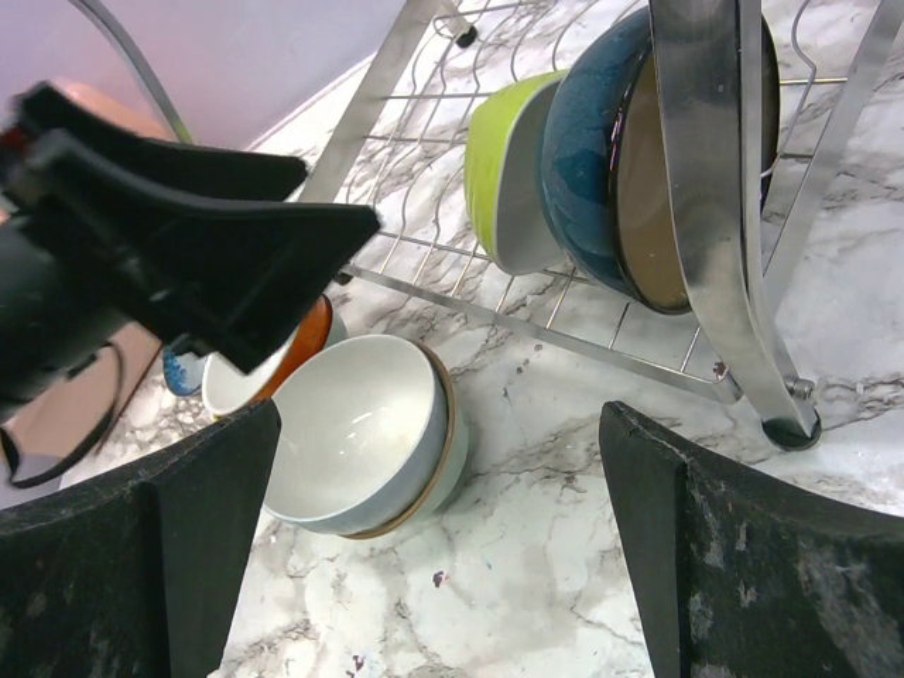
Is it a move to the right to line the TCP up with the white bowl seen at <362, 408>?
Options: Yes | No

No

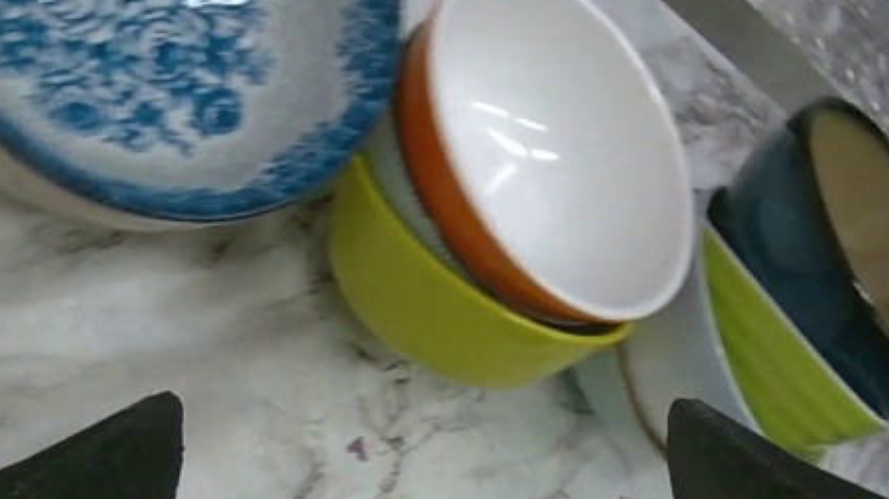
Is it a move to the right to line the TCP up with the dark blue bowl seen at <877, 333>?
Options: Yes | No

Yes

